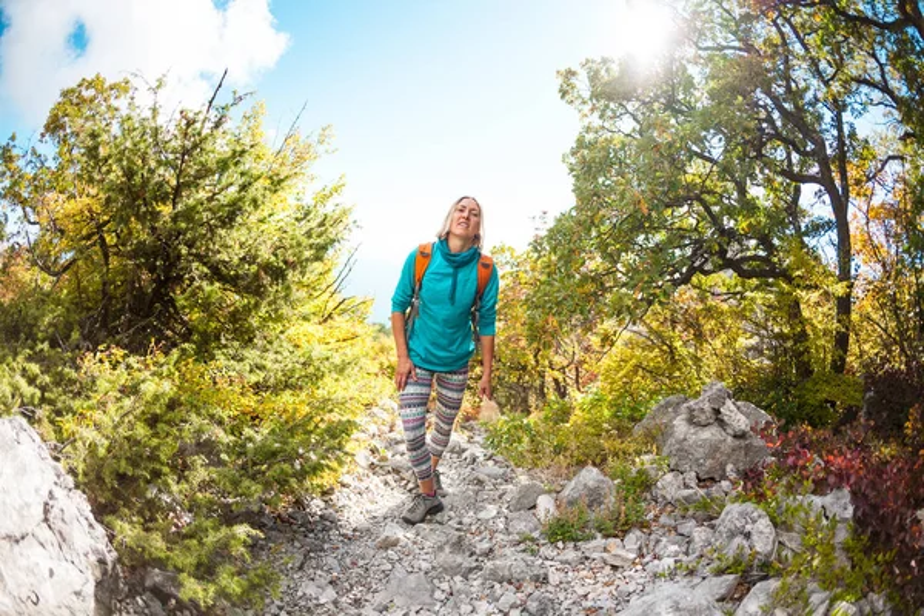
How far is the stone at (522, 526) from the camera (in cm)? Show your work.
Endpoints: (507, 525), (541, 525)
Actual size ≈ 27.7 cm
Size in the image = 541 − 507 = 34 px
Focal length ≈ 640 px
Depth = focal length × actual size / size in the image = 640 × 27.7 / 34 = 521.4 cm
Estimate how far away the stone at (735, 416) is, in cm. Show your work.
Endpoints: (720, 406), (745, 435)
Actual size ≈ 33.7 cm
Size in the image = √((745 − 720)² + (435 − 406)²) = 38 px
Depth = focal length × actual size / size in the image = 640 × 33.7 / 38 = 567.6 cm
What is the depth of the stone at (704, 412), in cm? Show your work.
Endpoints: (688, 414), (716, 414)
Actual size ≈ 25.6 cm
Size in the image = 716 − 688 = 28 px
Depth = focal length × actual size / size in the image = 640 × 25.6 / 28 = 585.1 cm
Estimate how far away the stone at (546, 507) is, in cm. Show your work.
Endpoints: (543, 494), (543, 523)
Actual size ≈ 24.6 cm
Size in the image = 523 − 494 = 29 px
Depth = focal length × actual size / size in the image = 640 × 24.6 / 29 = 542.9 cm
